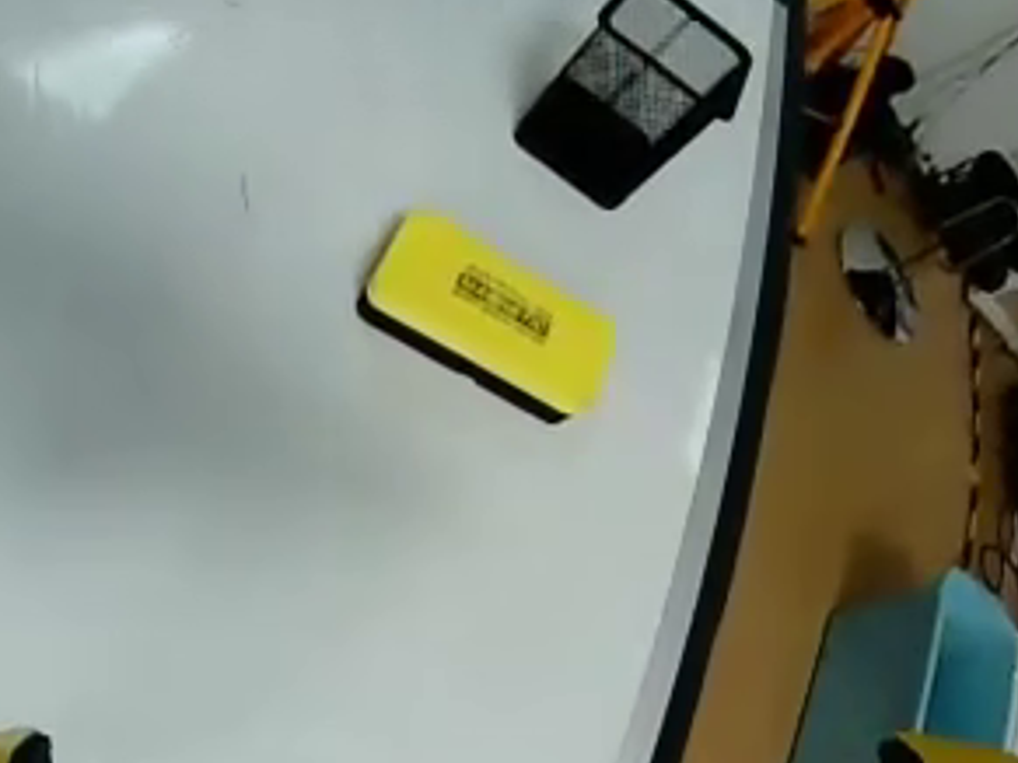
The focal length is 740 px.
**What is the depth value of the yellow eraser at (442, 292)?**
30.3 centimetres.

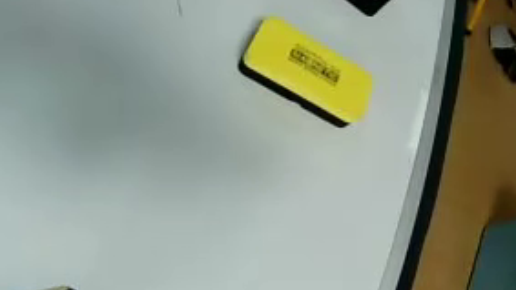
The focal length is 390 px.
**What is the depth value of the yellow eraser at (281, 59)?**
30.2 centimetres.

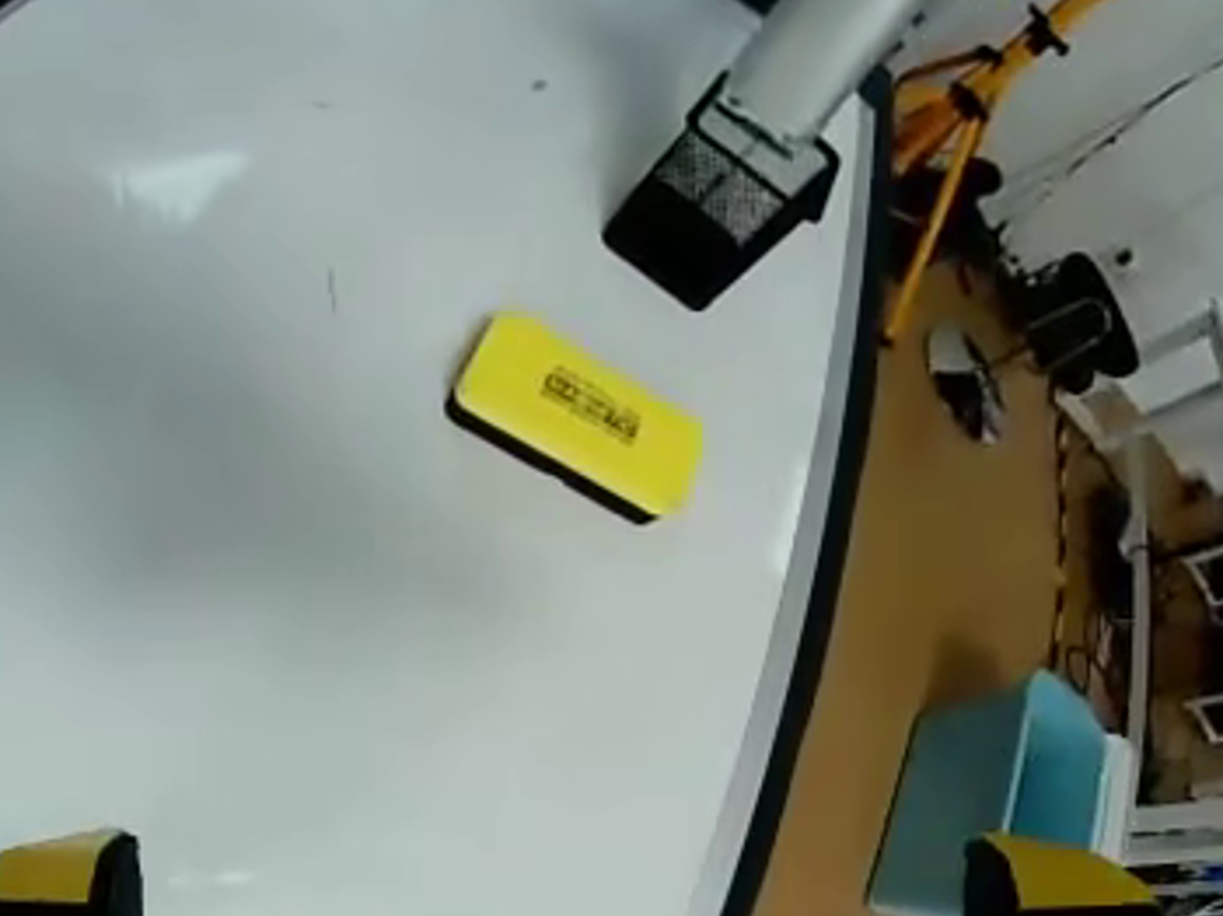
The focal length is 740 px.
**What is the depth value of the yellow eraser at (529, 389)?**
30.3 centimetres.

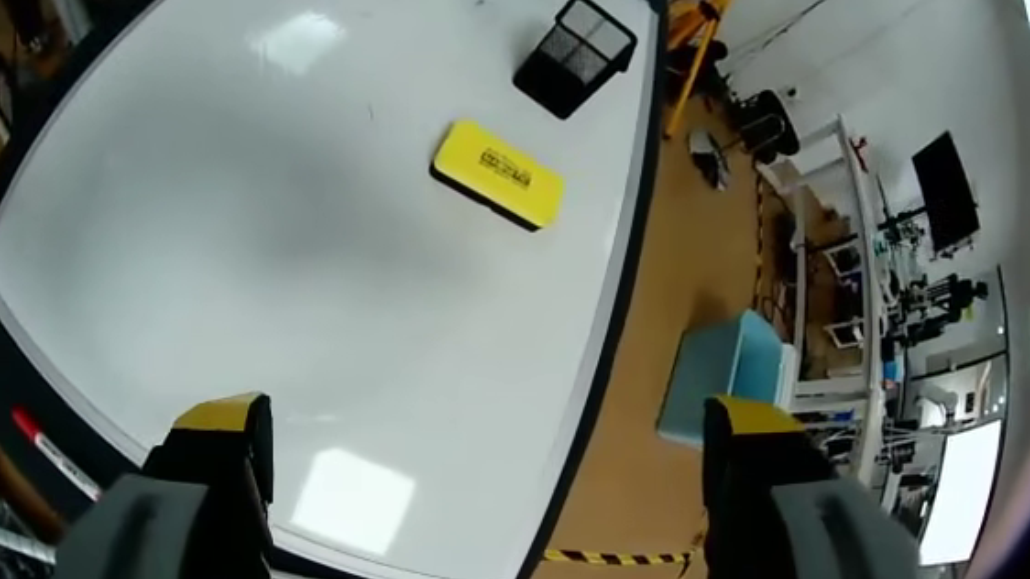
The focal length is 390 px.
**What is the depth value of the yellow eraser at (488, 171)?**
30.5 centimetres.

